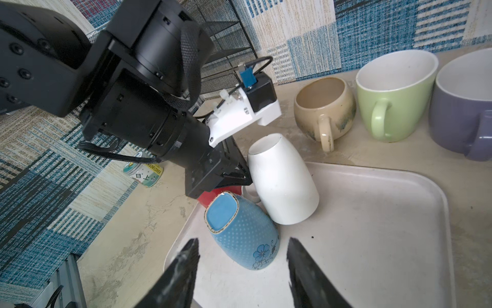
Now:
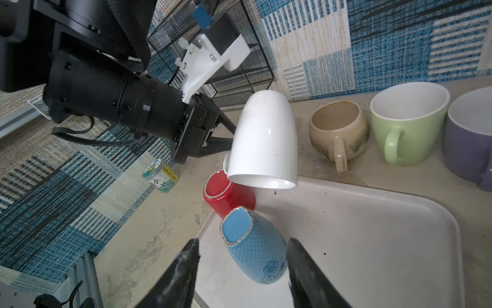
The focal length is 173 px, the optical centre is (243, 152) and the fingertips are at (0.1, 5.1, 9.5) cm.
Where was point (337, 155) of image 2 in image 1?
[322, 134]
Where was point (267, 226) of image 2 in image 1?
[255, 209]
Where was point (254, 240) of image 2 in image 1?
[242, 224]
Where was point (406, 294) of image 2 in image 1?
[395, 273]
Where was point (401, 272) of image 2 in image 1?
[390, 252]
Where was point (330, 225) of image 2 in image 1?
[318, 208]
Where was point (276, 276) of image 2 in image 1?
[268, 260]
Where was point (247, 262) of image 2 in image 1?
[235, 248]
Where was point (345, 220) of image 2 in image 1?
[333, 201]
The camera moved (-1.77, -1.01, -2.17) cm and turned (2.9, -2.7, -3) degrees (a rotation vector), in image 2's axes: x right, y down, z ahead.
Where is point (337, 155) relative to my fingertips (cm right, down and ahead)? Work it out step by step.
Same point in image 1: (322, 134)
Lens distortion: small
With the camera's turn undone = (322, 134) rotated by (-2.9, 2.7, 3) degrees = (332, 147)
Shift in y = 147 - 155 = -8 px, too small to triangulate
Estimated depth ≈ 28.1 cm
Right of the camera = (x - centre x) × depth / focal length = (337 - 243) × 28.1 / 173 = 15.3 cm
Down from the camera = (y - centre y) × depth / focal length = (155 - 152) × 28.1 / 173 = 0.5 cm
Offset = (right, down, depth) - fingertips = (15.3, 0.5, 28.1) - (0.1, 5.1, 9.5) = (15.2, -4.6, 18.6) cm
Between the fingers? no
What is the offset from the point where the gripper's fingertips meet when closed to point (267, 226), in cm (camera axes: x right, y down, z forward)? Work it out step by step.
Same point in image 1: (255, 209)
Lens distortion: small
With the camera's turn undone = (255, 209) rotated by (-2.9, 2.7, 3) degrees = (260, 220)
Shift in x = 260 - 267 = -7 px, too small to triangulate
Estimated depth ≈ 25.2 cm
Right of the camera ≈ 3.6 cm
Down from the camera ≈ 10.0 cm
Offset = (right, down, depth) - fingertips = (3.6, 10.0, 25.2) - (0.1, 5.1, 9.5) = (3.5, 4.9, 15.7) cm
Between the fingers? no
